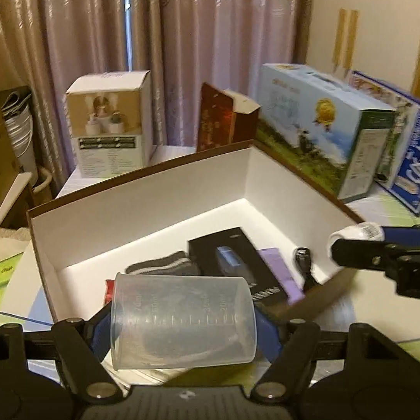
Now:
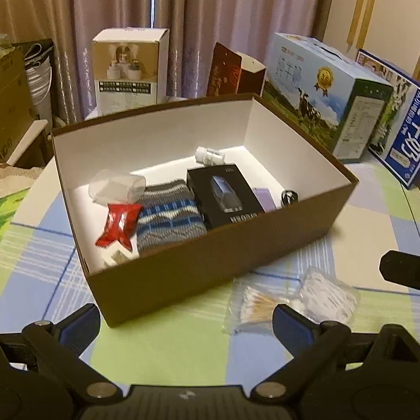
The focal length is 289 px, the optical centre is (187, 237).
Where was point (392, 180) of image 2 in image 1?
[400, 209]
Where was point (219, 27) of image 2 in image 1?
[199, 58]
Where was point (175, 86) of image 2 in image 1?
[159, 127]
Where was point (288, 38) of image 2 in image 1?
[279, 68]
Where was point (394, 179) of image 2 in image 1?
[402, 208]
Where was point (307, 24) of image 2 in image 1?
[288, 46]
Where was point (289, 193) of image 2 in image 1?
[302, 250]
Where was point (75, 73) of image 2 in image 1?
[56, 120]
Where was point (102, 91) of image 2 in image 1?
[83, 149]
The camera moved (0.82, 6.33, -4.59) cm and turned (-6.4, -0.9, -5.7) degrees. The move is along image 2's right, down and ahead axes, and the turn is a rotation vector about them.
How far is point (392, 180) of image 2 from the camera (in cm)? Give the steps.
Same point in image 1: (400, 209)
Lens distortion: too large to triangulate
Depth by eye ≈ 53.5 cm
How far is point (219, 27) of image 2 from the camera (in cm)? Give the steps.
Same point in image 1: (199, 58)
Lens distortion: too large to triangulate
Depth by eye ≈ 112.3 cm
